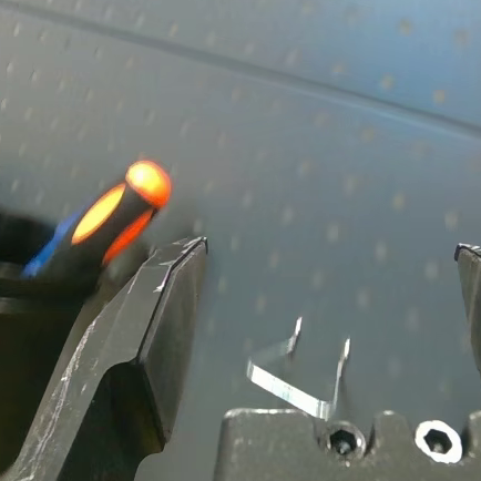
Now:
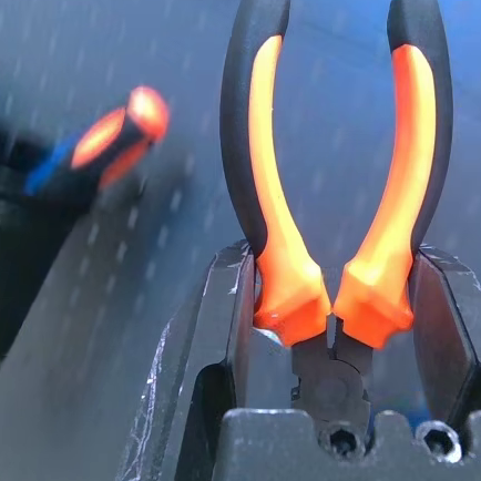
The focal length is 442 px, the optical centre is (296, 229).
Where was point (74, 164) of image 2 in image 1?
[75, 240]
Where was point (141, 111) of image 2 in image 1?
[141, 182]
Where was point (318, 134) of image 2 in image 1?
[329, 185]
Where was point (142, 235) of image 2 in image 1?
hidden
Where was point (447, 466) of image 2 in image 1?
on the gripper
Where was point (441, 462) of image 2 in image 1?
on the gripper
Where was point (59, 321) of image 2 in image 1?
hidden
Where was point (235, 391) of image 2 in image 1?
on the gripper
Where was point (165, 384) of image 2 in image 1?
on the gripper
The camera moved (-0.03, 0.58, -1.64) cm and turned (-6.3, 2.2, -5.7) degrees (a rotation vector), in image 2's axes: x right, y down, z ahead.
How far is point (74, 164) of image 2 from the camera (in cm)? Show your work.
Match in image 1: (75, 240)
Lens distortion: small
With the camera's turn undone = (75, 240) rotated by (6.3, -2.2, 5.7) degrees = (54, 168)
Parallax in x = 54 - 74 = -20 px
Pixels from centre = 54 - 296 = -242 px
Depth = (focal length × move right - pixels from centre × move ahead) / parallax = (442 × (-0.03) - (-242) × (-1.64)) / (-20) = (-13.26 - 396.88) / (-20) = -410.14 / (-20) = 20.5 cm
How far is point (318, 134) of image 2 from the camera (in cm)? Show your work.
Match in image 1: (329, 185)
Lens distortion: small
With the camera's turn undone = (329, 185) rotated by (6.3, -2.2, 5.7) degrees = (319, 138)
Parallax in y = 138 - 134 = 4 px, too small to triangulate
Depth by eye ≈ 23.4 cm
